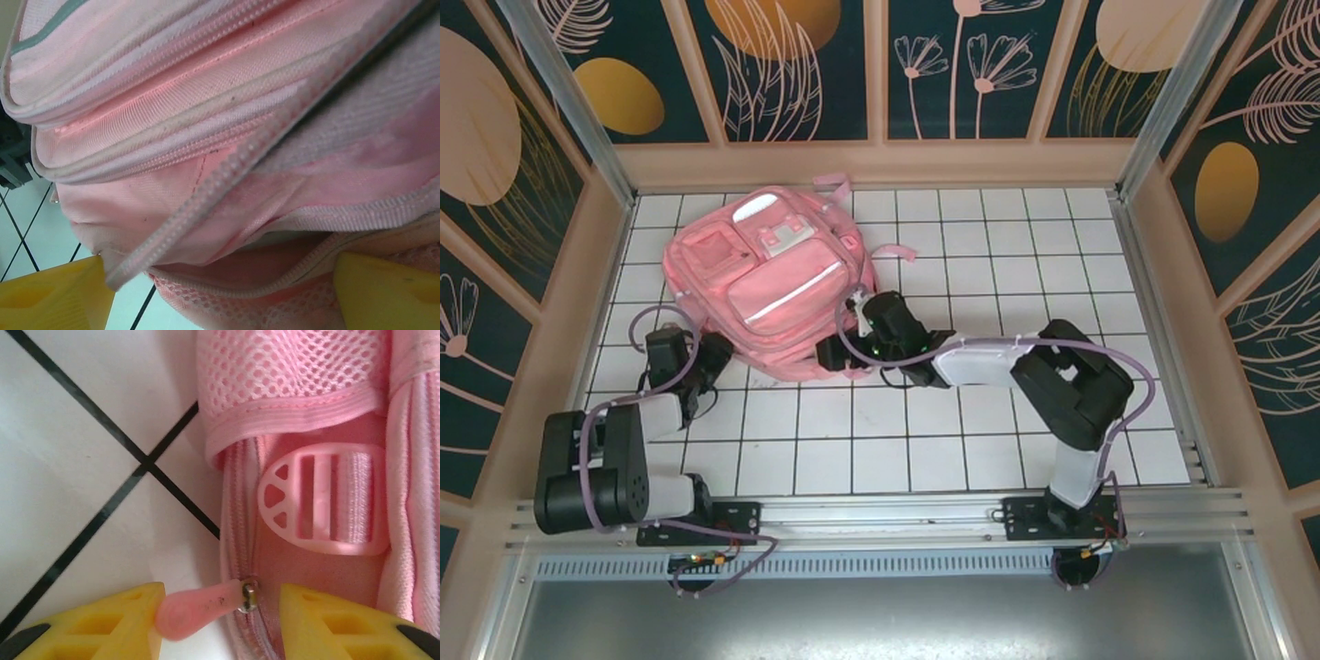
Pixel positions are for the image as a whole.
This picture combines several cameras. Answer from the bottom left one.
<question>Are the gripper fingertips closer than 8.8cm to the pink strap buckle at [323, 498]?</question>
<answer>yep</answer>
